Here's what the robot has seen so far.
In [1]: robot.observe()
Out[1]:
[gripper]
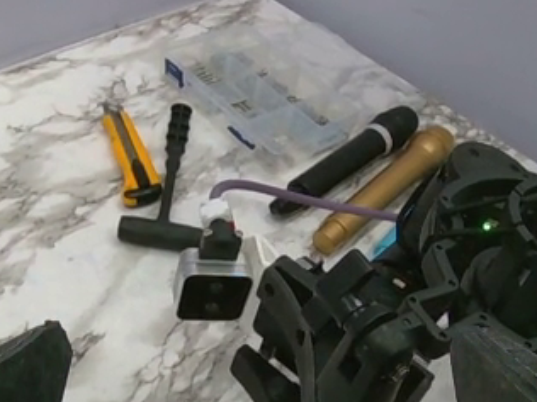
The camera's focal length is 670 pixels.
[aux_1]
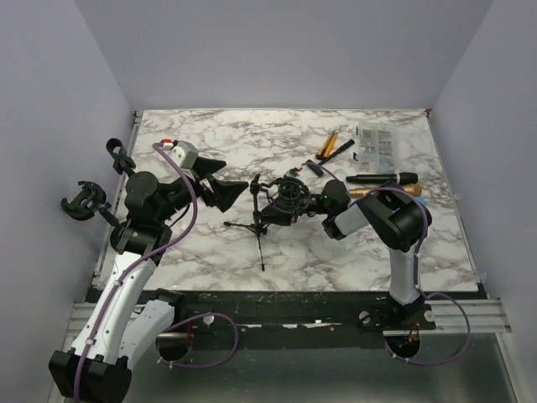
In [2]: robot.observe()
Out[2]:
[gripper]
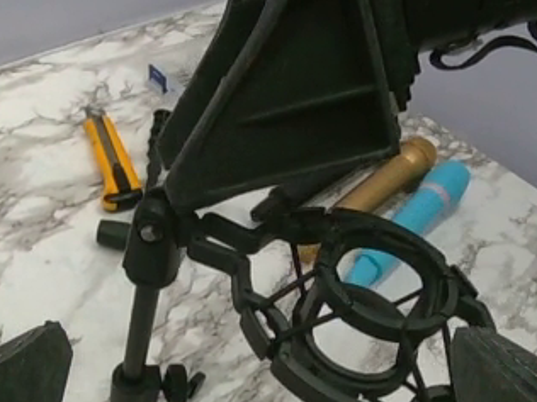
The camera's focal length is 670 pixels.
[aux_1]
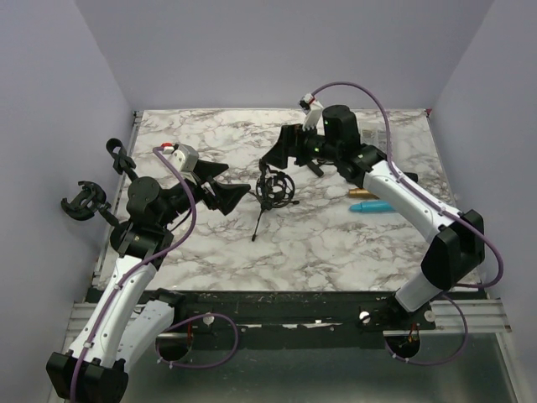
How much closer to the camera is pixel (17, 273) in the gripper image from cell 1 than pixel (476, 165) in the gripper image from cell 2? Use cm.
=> 27.9 cm
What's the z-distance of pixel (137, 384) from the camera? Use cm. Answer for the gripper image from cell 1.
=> around 48.6 cm
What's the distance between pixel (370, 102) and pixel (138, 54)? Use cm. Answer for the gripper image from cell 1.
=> around 28.5 cm
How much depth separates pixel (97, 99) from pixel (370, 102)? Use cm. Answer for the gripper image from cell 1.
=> around 11.1 cm
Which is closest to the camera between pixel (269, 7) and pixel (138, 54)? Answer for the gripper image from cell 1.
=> pixel (138, 54)
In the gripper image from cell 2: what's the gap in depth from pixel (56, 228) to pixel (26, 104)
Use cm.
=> around 11.6 cm
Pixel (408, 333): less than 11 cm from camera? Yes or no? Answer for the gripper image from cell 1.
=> no
